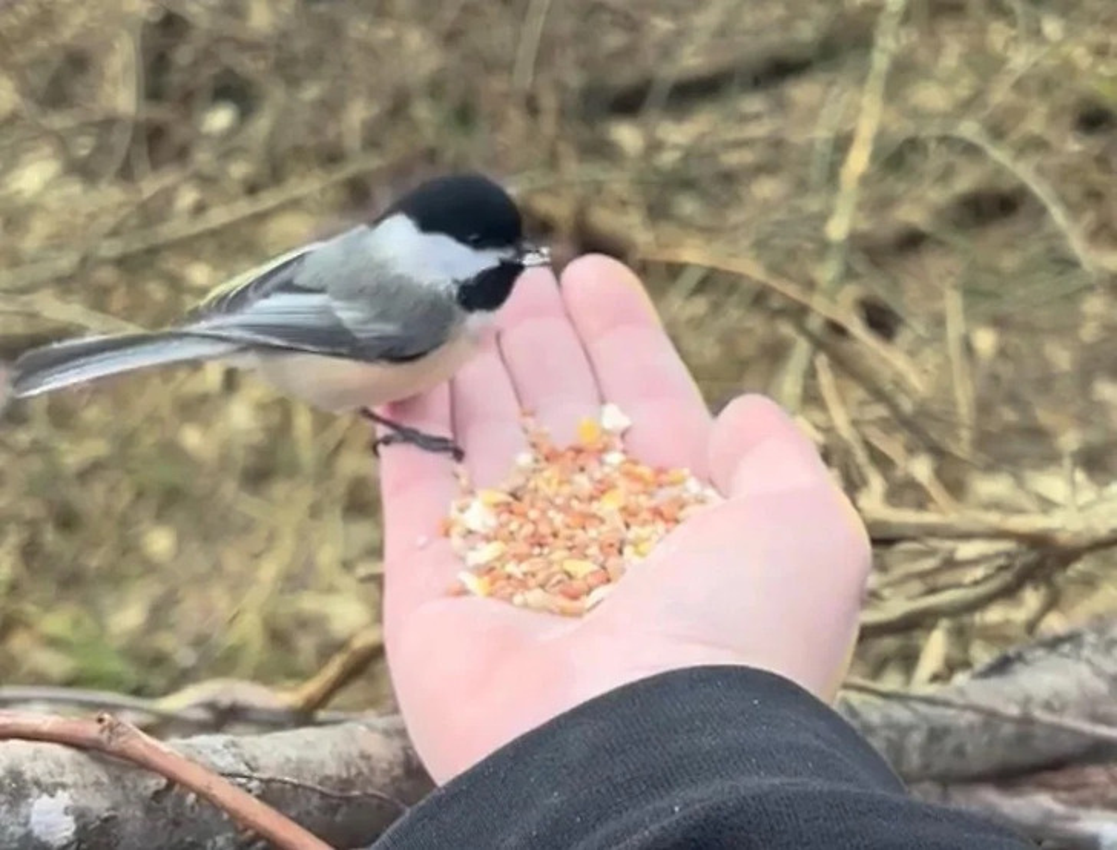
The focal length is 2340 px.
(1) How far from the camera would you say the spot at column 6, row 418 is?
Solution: 23.5 inches
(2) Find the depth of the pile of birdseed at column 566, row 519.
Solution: 18.0 inches
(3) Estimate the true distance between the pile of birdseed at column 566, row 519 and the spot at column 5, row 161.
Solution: 10.4 inches
